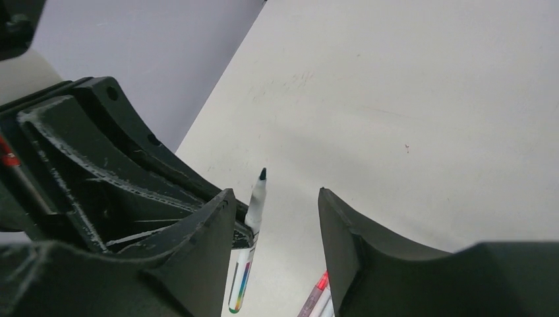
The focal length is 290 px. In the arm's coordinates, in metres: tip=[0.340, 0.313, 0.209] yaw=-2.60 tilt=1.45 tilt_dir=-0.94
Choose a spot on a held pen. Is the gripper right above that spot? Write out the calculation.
Held pen: at (254, 201)
Going straight down, the gripper lands at: (400, 259)
Offset right in the picture ≈ -0.020 m
Offset up in the picture ≈ 0.002 m
Picture right, in the arm's axes = (cos(yaw), sin(yaw)) = (cos(-2.60), sin(-2.60)) = (-0.857, -0.516)
Picture up, in the arm's axes = (-sin(yaw), cos(yaw)) = (0.516, -0.857)
Move = offset right * picture right + offset up * picture up = -0.020 * (-0.857, -0.516) + 0.002 * (0.516, -0.857) = (0.018, 0.009) m
Goal = tip + move = (0.340, 0.313) + (0.018, 0.009) = (0.358, 0.322) m
Length of the move = sqrt(0.018^2 + 0.009^2) = 0.02012 m
Lined up (within 0.02 m)? 0.02012 >= 0.02, so no
